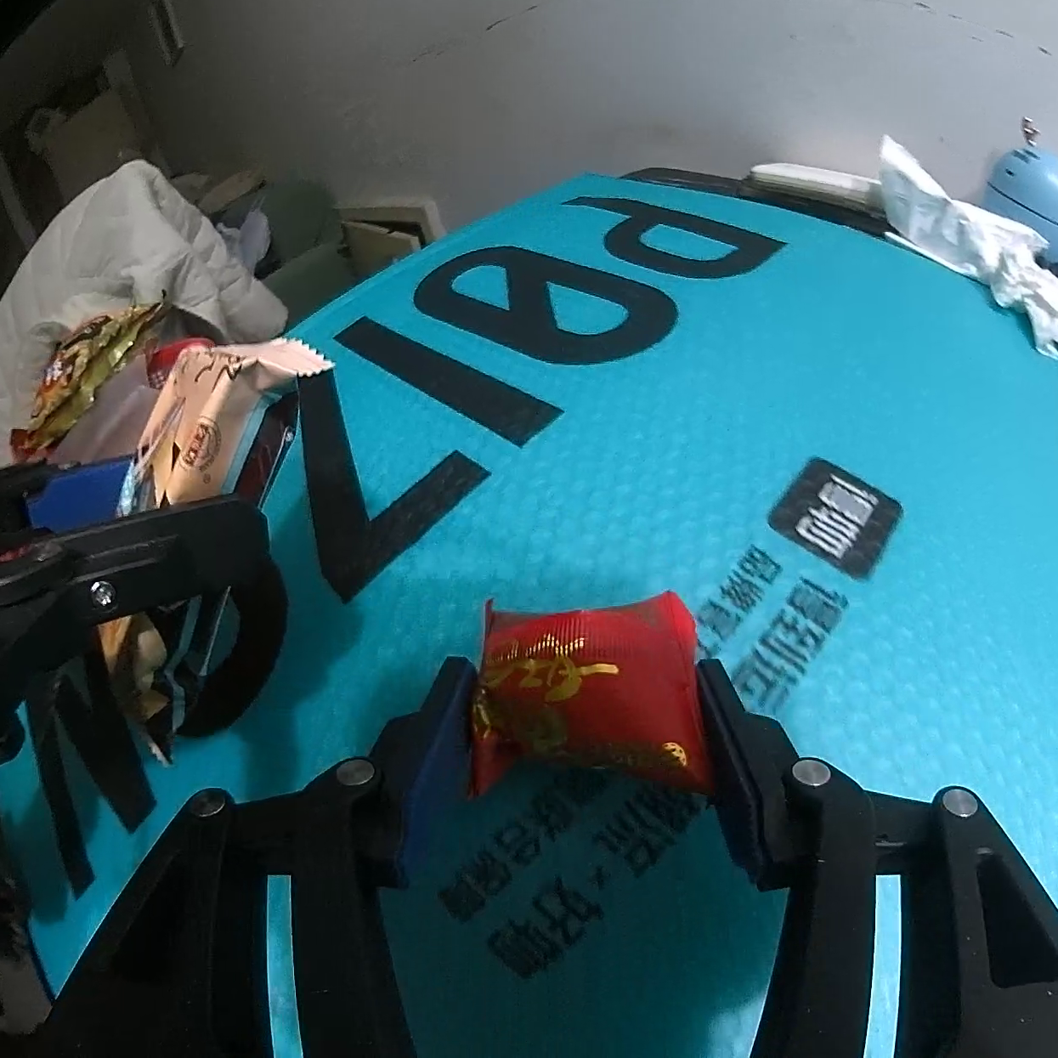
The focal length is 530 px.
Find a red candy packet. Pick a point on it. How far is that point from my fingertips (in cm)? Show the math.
Where the fingertips would meet: at (588, 679), depth ≈ 12.9 cm
Red candy packet: at (587, 693), depth ≈ 9.4 cm
Forward = object depth − fingertip depth = 9.4 − 12.9 = -3.5 cm
Right of the fingertips ≈ 0.0 cm
Down from the fingertips ≈ -0.7 cm
Distance = √(forward² + right² + down²) = √((-3.5)² + 0.0² + (-0.7)²) = 3.6 cm
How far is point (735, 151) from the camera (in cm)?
36.3
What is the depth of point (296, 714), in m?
0.141
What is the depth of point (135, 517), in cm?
7.0
